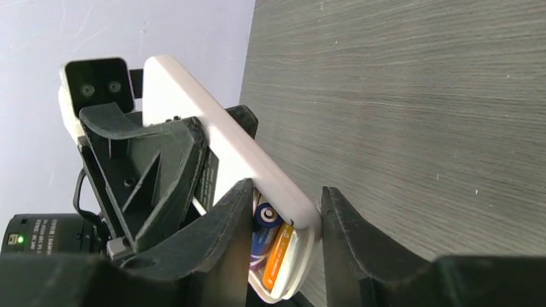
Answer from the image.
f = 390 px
With respect to the gripper tips, the lateral displacement of the orange battery at (278, 251) is 0.003 m left.
The orange battery at (278, 251) is at a depth of 0.148 m.
